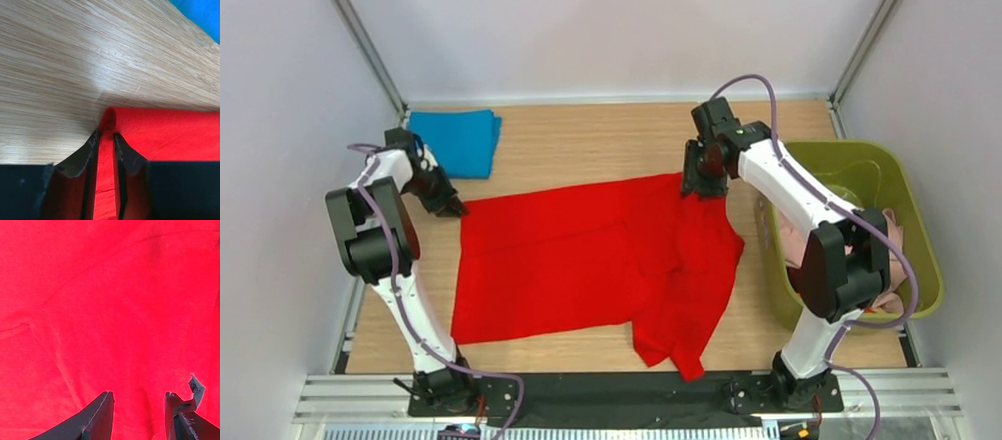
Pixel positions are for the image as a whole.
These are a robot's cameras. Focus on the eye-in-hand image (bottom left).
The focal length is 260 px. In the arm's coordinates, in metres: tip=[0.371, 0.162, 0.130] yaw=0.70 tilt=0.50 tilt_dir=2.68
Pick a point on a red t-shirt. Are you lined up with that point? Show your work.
Red t-shirt: at (128, 293)
Spot straight below the gripper: (165, 337)
Gap right in the image ≈ -0.035 m
Gap up in the image ≈ 0.040 m
Image right, in the arm's axes = (cos(yaw), sin(yaw)) = (cos(0.70), sin(0.70)) = (0.765, 0.644)
Image up, in the arm's axes = (-sin(yaw), cos(yaw)) = (-0.644, 0.765)
Move = gap right · image right + gap up · image up = -0.035 · (0.765, 0.644) + 0.040 · (-0.644, 0.765) = (-0.053, 0.008) m
New position = tip + move = (0.371, 0.162) + (-0.053, 0.008) = (0.318, 0.170) m
Length of the move = √((-0.053)² + 0.008²) = 0.054 m
Lined up (within 0.02 m)? 0.054 ≥ 0.02, so no
